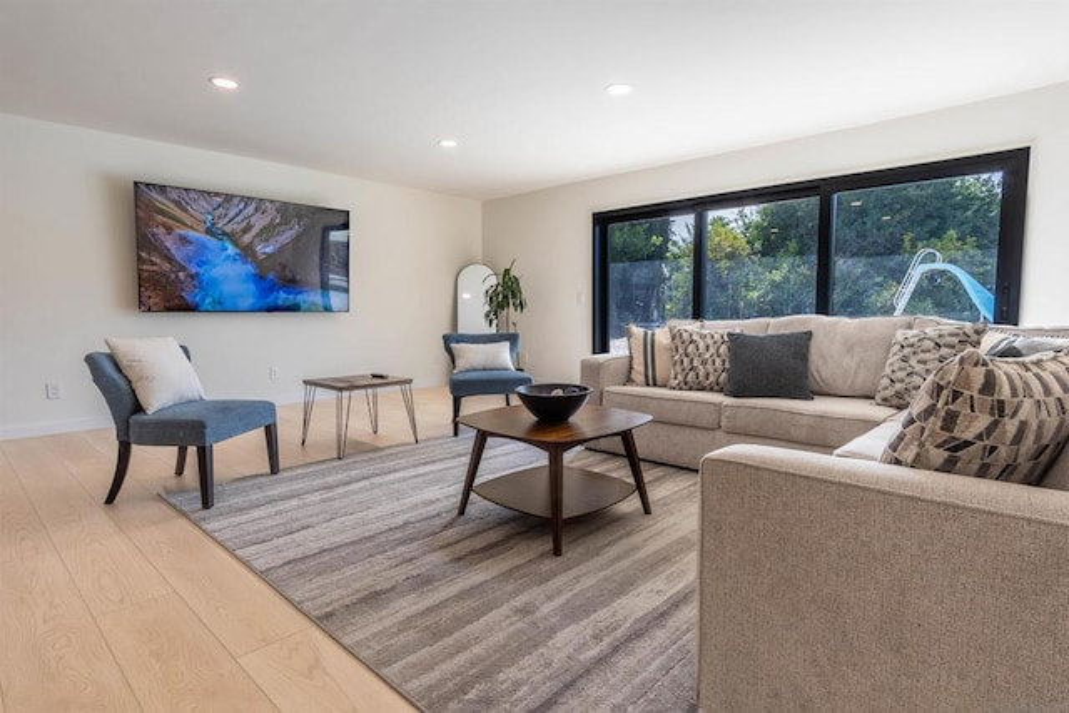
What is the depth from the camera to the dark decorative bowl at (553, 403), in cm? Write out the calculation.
Opposite edges: (516, 393), (589, 393)
Physical span parallel to the image plane ≈ 32.3 cm
Span in pixels = 589 − 516 = 73 px
Focal length ≈ 560 px
Distance from the camera = focal length × physical span / span in pixels = 560 × 32.3 / 73 = 247.8 cm
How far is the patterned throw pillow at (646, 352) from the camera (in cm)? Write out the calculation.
Opposite edges: (649, 327), (649, 386)
Physical span parallel to the image plane ≈ 37.8 cm
Span in pixels = 386 − 327 = 59 px
Distance from the camera = focal length × physical span / span in pixels = 560 × 37.8 / 59 = 358.8 cm
